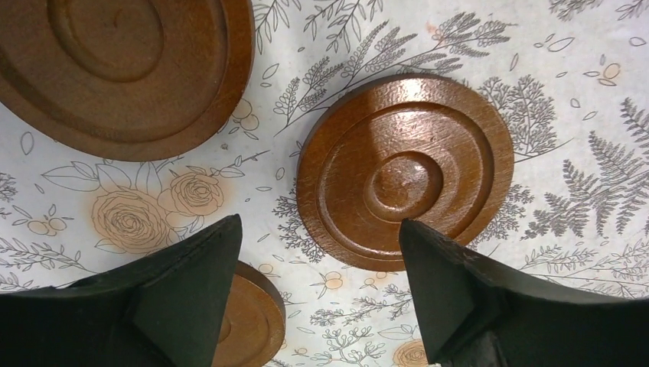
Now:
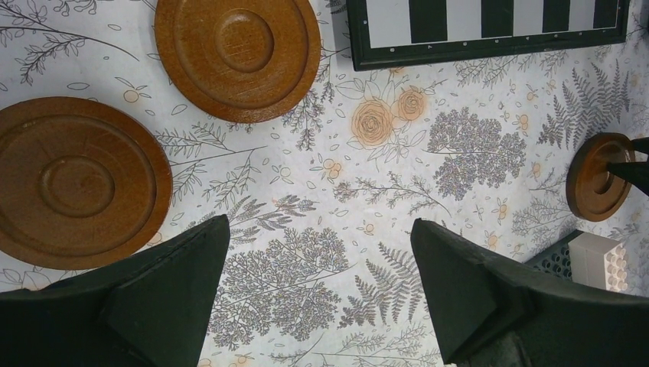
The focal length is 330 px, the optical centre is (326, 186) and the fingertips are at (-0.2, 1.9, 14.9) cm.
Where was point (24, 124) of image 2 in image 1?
out of view
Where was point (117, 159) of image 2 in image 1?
out of view
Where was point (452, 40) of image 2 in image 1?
out of view
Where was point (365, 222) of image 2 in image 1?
[605, 59]
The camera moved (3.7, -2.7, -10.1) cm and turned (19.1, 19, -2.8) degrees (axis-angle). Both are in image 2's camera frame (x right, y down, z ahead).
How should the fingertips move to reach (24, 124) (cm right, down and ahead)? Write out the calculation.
Match in image 1: out of view, so can't triangulate
Depth ≈ 18.9 cm
Right of the camera ≈ -17.5 cm
Down from the camera ≈ -3.6 cm
From the fingertips = (right, down, depth) − fingertips = (-17.5, -3.6, 18.9) − (-0.2, 1.9, 14.9) = (-17.3, -5.5, 4.0) cm
Would the fingertips close on that exact spot? no
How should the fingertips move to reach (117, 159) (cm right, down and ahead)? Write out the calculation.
Match in image 1: out of view, so can't triangulate
Depth ≈ 21.0 cm
Right of the camera = (x − centre x) × depth ÷ focal length = (117 − 326) × 21.0 ÷ 330 = -13.3 cm
Down from the camera = (y − centre y) × depth ÷ focal length = (159 − 186) × 21.0 ÷ 330 = -1.7 cm
From the fingertips = (right, down, depth) − fingertips = (-13.3, -1.7, 21.0) − (-0.2, 1.9, 14.9) = (-13.1, -3.6, 6.1) cm
Would the fingertips close on that exact spot? no
